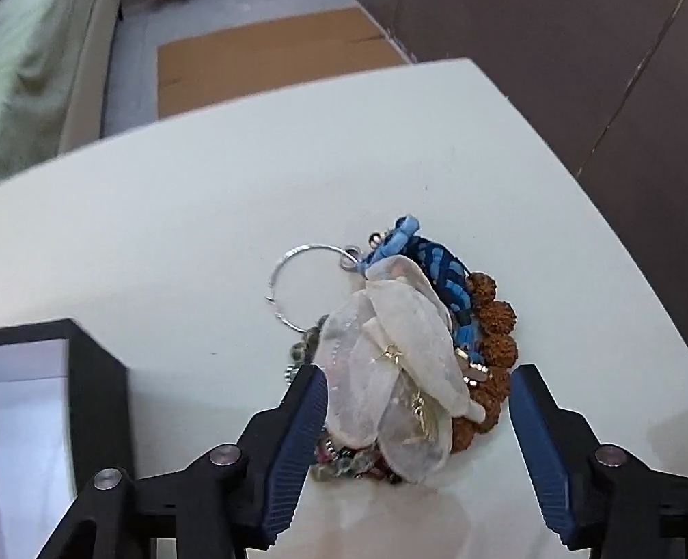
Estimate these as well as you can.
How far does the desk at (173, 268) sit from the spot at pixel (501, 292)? I get 0.181 m.
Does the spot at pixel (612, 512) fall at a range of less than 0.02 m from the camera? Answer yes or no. no
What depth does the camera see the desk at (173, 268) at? Roughly 0.221 m.
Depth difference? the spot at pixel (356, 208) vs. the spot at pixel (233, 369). 0.046 m farther.
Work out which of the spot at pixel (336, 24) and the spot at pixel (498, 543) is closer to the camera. The nearer one is the spot at pixel (498, 543).
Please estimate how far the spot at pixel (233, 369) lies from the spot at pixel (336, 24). Best guess: 1.284 m.
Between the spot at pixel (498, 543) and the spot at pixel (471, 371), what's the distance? The distance is about 0.084 m.
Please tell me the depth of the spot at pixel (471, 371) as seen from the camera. Approximately 0.166 m.
